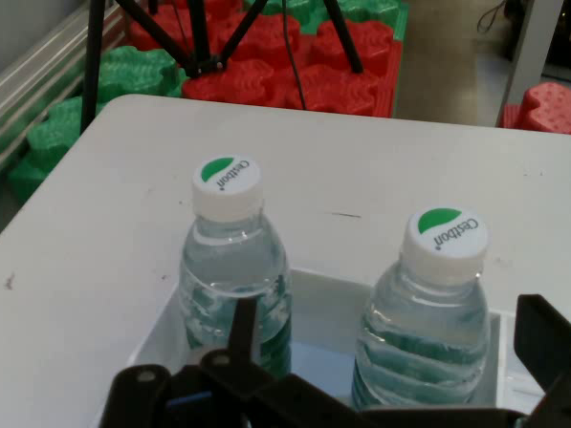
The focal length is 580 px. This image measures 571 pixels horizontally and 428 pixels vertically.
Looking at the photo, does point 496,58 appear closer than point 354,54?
No

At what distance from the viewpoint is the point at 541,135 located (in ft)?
1.989

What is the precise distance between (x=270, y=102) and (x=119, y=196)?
1.111ft

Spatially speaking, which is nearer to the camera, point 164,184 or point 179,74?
point 164,184

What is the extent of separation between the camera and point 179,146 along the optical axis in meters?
0.607

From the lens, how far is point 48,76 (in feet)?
2.571

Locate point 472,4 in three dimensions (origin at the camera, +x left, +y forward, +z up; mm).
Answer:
(-694, 2173, 780)

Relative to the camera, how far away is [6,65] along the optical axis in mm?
805

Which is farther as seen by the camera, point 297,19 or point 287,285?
point 297,19

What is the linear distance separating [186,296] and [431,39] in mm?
1883

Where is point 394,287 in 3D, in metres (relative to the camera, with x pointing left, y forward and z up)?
(-0.048, 0.253, -0.032)

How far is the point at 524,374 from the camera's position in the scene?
391mm

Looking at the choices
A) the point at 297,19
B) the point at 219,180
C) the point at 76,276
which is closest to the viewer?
the point at 219,180

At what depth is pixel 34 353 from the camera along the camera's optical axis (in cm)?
41.9

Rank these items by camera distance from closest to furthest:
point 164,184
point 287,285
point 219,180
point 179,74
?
point 219,180 → point 287,285 → point 164,184 → point 179,74

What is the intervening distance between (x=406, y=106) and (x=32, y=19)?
1.105 metres

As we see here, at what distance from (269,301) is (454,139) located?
15.24 inches

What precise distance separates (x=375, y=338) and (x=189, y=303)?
9.4 cm

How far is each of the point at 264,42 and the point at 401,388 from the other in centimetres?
71.1

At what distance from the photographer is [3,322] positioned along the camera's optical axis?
0.440 m

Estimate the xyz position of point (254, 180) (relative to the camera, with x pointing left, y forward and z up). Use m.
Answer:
(0.014, 0.258, 0.015)

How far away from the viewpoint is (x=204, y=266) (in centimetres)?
27.6

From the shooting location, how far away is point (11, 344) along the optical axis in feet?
1.396
